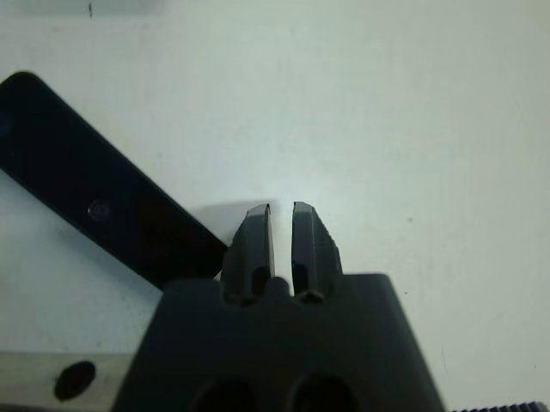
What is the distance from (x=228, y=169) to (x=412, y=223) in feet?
0.407

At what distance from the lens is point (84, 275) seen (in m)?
0.096

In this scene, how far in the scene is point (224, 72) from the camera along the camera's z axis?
0.113 metres

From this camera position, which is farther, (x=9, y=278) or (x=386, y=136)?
(x=386, y=136)

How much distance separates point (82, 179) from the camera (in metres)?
0.091

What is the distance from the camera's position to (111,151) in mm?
95

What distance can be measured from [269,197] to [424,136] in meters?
0.117

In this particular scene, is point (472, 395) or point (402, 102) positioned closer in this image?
point (402, 102)

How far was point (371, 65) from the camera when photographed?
146 millimetres

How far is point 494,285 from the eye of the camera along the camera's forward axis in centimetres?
21.6

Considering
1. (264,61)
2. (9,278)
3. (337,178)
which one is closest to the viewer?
(9,278)

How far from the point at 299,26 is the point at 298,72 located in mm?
22

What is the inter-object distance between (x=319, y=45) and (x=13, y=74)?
0.126 metres

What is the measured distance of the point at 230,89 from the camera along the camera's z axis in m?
0.114

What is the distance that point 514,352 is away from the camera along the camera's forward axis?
0.797ft

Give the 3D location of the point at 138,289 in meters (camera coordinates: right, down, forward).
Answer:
(-0.059, 0.028, 0.104)

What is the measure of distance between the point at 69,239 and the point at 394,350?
0.111 m

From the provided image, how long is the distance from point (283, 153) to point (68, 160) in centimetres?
8.5

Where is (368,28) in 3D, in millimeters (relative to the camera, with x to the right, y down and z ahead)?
(48, -108, 143)

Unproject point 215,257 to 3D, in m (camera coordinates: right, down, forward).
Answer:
(-0.030, 0.017, 0.112)

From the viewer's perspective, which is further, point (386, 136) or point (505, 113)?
point (505, 113)

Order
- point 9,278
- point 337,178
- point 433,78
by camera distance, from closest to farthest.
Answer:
point 9,278, point 337,178, point 433,78

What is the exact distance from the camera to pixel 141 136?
0.101 meters
